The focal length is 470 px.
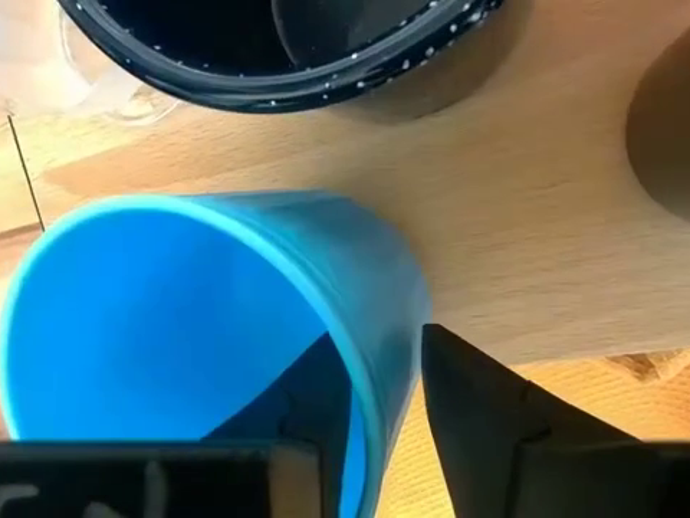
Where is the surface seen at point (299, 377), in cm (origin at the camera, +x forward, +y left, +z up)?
(7.6, 0.7, -1.9)

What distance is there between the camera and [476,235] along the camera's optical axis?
0.152 metres

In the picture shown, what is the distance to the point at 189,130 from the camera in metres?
0.179

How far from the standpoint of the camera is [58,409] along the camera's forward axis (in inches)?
4.49

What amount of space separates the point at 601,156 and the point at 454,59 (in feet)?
0.175

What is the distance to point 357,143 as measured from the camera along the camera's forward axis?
15.9cm

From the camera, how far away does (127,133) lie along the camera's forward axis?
0.188m

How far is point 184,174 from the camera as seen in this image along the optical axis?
0.601 ft

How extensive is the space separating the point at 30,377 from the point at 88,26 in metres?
0.079

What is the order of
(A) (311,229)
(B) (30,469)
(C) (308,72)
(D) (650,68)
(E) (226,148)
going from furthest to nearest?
1. (E) (226,148)
2. (D) (650,68)
3. (A) (311,229)
4. (C) (308,72)
5. (B) (30,469)

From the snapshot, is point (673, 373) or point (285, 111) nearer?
point (285, 111)

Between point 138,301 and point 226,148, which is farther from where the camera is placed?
point 226,148

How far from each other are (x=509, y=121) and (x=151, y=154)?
13.5cm

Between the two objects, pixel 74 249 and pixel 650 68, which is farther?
pixel 650 68

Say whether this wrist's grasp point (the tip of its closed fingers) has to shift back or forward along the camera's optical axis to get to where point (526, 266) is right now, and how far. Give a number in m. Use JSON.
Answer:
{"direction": "forward", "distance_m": 0.040}

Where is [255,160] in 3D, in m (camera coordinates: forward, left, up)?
(0.173, 0.033, 0.036)

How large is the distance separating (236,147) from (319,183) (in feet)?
0.117

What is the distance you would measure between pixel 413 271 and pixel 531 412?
8.6cm

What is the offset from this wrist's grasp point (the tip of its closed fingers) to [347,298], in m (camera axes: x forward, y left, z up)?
(-0.019, 0.011, 0.012)

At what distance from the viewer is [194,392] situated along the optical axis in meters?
0.142

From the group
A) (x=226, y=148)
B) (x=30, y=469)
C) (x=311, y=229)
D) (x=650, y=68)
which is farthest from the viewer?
(x=226, y=148)

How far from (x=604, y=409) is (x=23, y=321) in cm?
20.1

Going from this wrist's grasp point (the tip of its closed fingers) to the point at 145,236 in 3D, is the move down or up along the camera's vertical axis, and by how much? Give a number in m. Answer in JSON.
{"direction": "up", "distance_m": 0.025}

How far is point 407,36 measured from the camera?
66 mm

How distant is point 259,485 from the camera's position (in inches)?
1.39

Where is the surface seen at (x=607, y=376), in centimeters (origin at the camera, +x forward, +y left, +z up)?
(18.1, -10.4, -4.6)

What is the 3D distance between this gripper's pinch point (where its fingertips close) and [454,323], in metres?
0.057
